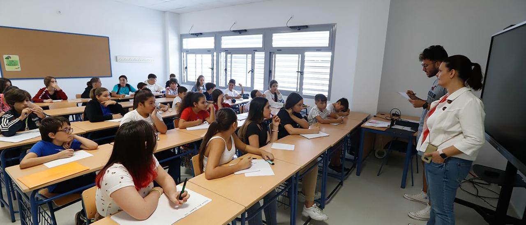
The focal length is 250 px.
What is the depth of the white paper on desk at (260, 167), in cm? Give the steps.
Edges: (244, 173), (274, 173)
True size ≈ 23.2 cm
Size in pixels = 274 - 244 = 30 px
Depth = focal length · true size / size in pixels = 250 · 23.2 / 30 = 193.3 cm
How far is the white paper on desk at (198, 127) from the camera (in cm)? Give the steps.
Edges: (186, 128), (209, 125)
True size ≈ 30.1 cm
Size in pixels = √((209 - 186)² + (128 - 125)²) = 23 px
Depth = focal length · true size / size in pixels = 250 · 30.1 / 23 = 327.2 cm
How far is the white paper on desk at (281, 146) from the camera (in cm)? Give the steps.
Edges: (271, 145), (294, 147)
True size ≈ 24.3 cm
Size in pixels = √((294 - 271)² + (147 - 145)²) = 23 px
Depth = focal length · true size / size in pixels = 250 · 24.3 / 23 = 264.1 cm
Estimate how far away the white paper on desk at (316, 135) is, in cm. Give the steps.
Edges: (300, 134), (329, 135)
True size ≈ 35.2 cm
Size in pixels = √((329 - 300)² + (135 - 134)²) = 29 px
Depth = focal length · true size / size in pixels = 250 · 35.2 / 29 = 303.4 cm
